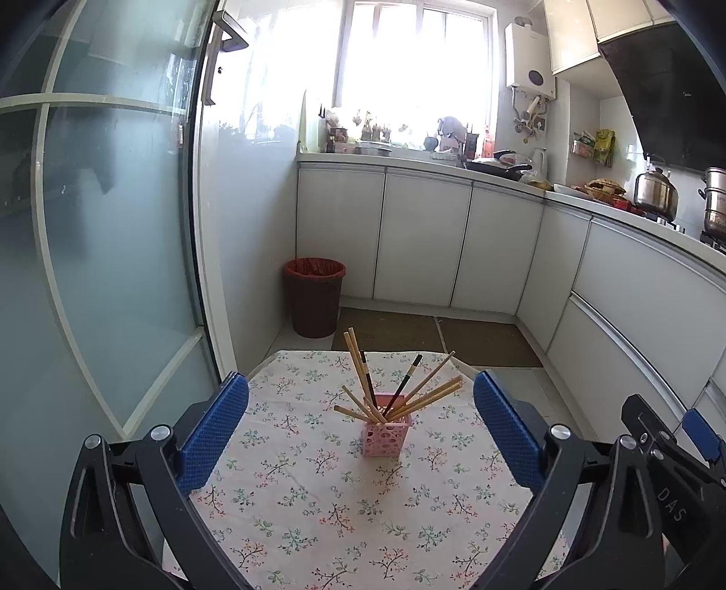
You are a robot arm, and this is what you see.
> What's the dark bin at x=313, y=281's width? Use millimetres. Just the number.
228
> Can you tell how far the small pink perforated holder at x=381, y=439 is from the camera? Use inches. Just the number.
16.9
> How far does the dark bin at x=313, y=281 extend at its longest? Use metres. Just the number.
0.370
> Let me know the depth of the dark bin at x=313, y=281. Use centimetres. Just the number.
108.8
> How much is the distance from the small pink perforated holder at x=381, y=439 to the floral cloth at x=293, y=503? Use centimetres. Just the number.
18.5
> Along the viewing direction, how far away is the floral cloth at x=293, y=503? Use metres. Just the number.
0.346
